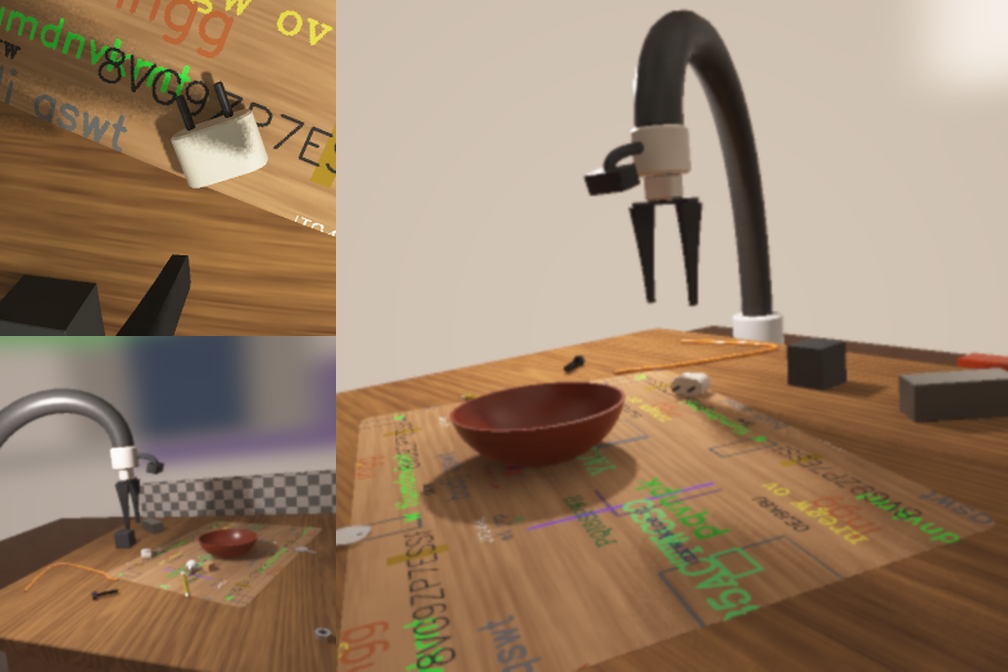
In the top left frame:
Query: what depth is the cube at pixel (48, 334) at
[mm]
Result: 244 millimeters.
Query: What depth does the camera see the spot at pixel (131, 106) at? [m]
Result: I'd say 0.246 meters.
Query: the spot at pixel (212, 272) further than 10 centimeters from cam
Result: yes
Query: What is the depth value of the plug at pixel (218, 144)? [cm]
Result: 22.0 centimeters, roughly.
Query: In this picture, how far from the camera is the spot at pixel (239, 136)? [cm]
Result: It's about 21.7 centimeters away.
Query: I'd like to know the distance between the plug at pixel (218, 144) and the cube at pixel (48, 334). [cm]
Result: About 13.0 centimeters.
